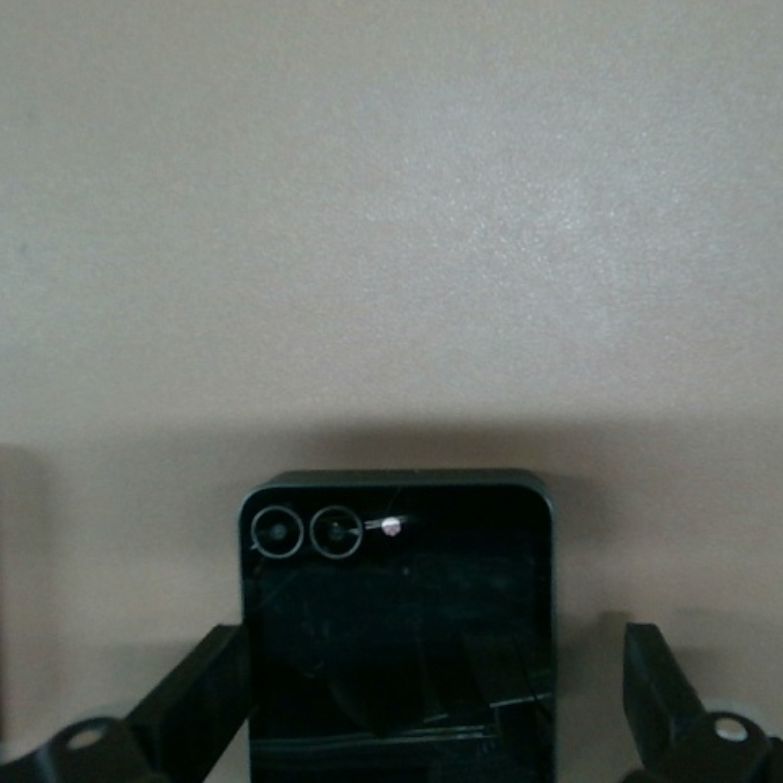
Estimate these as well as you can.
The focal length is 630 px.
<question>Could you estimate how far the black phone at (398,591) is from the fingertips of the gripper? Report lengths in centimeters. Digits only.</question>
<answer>3.0</answer>
